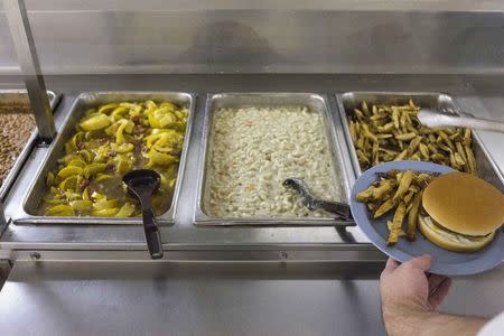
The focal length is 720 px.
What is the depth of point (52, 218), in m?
1.368
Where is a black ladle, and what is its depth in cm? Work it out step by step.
Pixel: (143, 195)
Opposite edges: (139, 169), (157, 258)
Size in pixels = √((157 − 139)² + (258 − 169)²) = 91 px
Real size ≈ 17.9 cm
Depth = focal length × real size / size in pixels = 720 × 17.9 / 91 = 141.6 cm
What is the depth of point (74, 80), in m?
1.792
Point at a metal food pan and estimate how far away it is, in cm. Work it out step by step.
Pixel: (68, 132)
Opposite edges: (15, 220), (192, 94)
Size in pixels = √((192 − 15)² + (220 − 94)²) = 217 px
Real size ≈ 49.0 cm
Depth = focal length × real size / size in pixels = 720 × 49.0 / 217 = 162.6 cm
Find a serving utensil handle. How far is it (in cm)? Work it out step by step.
Pixel: (152, 234)
Opposite edges: (147, 208), (157, 258)
Size in pixels = √((157 − 147)² + (258 − 208)²) = 51 px
Real size ≈ 9.0 cm
Depth = focal length × real size / size in pixels = 720 × 9.0 / 51 = 127.1 cm
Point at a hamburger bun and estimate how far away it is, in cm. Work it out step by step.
Pixel: (451, 238)
Opposite edges: (418, 227), (484, 246)
Size in pixels = √((484 − 418)² + (246 − 227)²) = 69 px
Real size ≈ 11.9 cm
Depth = focal length × real size / size in pixels = 720 × 11.9 / 69 = 124.2 cm
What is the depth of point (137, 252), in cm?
133.6
